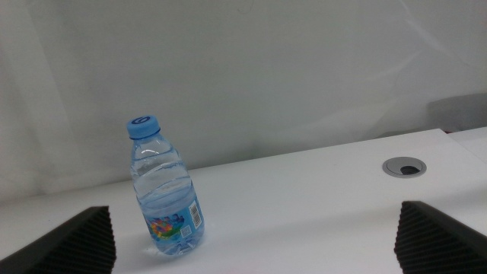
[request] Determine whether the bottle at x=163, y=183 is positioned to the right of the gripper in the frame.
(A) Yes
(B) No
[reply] B
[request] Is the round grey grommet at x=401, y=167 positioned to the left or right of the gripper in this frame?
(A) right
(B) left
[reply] A
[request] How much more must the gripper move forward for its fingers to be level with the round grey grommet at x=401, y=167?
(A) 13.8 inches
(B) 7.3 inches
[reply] A
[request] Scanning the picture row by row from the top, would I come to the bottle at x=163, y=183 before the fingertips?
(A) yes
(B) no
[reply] A
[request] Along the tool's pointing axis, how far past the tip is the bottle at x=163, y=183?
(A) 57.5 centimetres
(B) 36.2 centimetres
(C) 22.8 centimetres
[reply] C
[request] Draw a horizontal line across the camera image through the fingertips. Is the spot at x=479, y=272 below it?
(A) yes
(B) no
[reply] A
